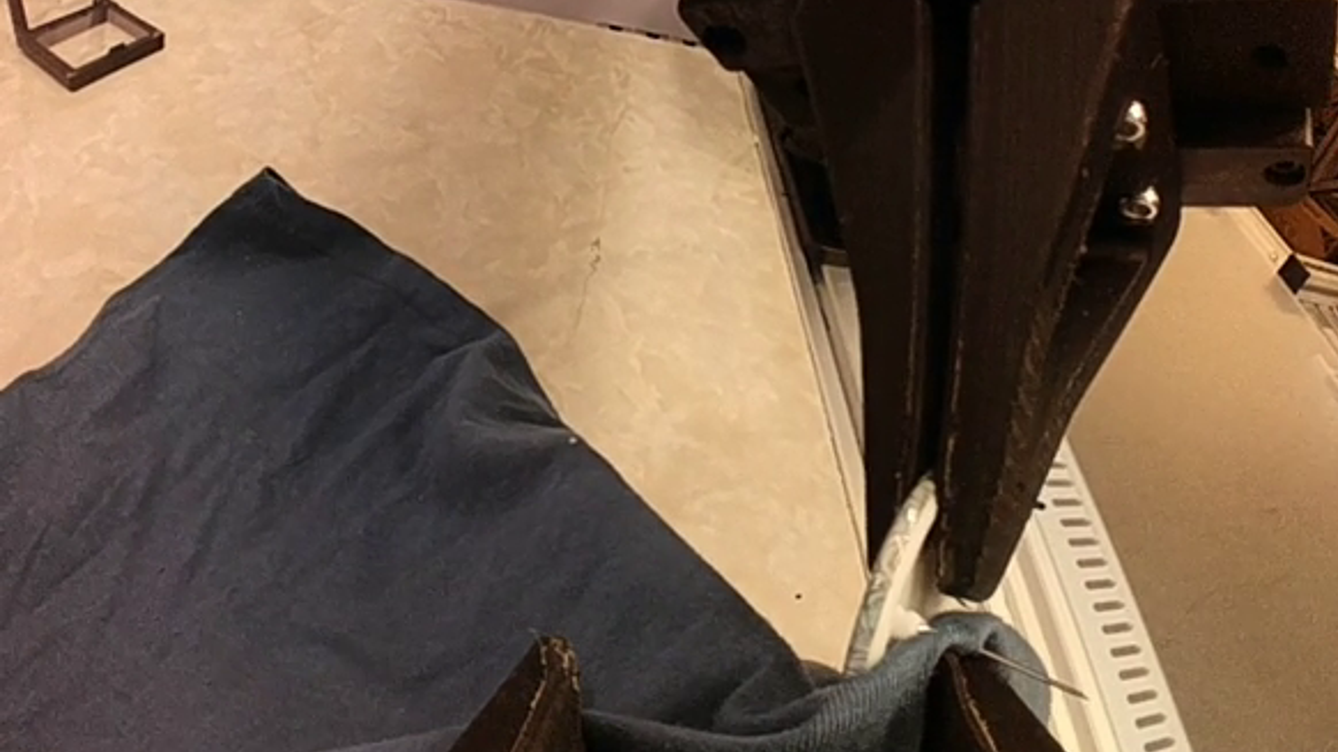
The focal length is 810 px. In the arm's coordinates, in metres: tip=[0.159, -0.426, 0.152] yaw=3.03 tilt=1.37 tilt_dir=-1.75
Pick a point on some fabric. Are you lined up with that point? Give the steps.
Fabric: pixel (304, 504)
Going straight down, the gripper lands: below the image
Gap right in the image ≈ -0.104 m
Gap up in the image ≈ 0.089 m
Image right, in the arm's axes = (cos(yaw), sin(yaw)) = (cos(3.03), sin(3.03)) = (-0.994, 0.111)
Image up, in the arm's axes = (-sin(yaw), cos(yaw)) = (-0.111, -0.994)
Move = gap right · image right + gap up · image up = -0.104 · (-0.994, 0.111) + 0.089 · (-0.111, -0.994) = (0.093, -0.100) m
New position = tip + move = (0.159, -0.426) + (0.093, -0.100) = (0.252, -0.526) m
Length of the move = √(0.093² + (-0.100)²) = 0.137 m
Lined up (within 0.02 m)? 0.137 ≥ 0.02, so no
